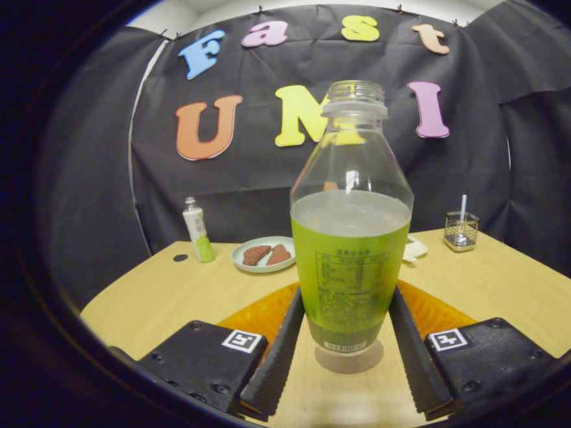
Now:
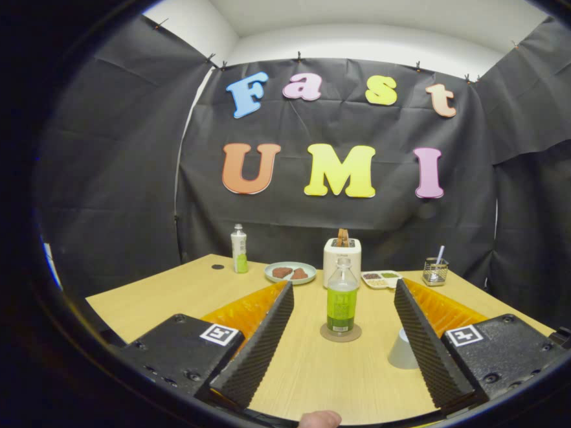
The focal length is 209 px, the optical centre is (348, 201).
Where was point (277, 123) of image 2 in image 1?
[237, 73]
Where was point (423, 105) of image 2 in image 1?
[411, 42]
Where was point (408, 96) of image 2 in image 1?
[393, 34]
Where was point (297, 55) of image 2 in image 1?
[258, 9]
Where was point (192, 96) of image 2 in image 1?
[142, 72]
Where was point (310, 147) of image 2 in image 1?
[278, 91]
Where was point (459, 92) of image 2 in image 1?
[450, 34]
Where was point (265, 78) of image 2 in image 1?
[221, 34]
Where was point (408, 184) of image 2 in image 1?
[405, 122]
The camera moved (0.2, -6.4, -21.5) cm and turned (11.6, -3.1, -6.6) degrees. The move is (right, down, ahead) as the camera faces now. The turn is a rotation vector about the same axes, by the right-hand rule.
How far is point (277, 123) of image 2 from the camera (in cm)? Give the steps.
Same point in image 1: (237, 73)
Lens distortion: too large to triangulate
Depth by eye ≈ 92.6 cm
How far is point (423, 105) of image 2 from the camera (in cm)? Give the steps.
Same point in image 1: (411, 42)
Lens distortion: too large to triangulate
Depth by eye ≈ 97.4 cm
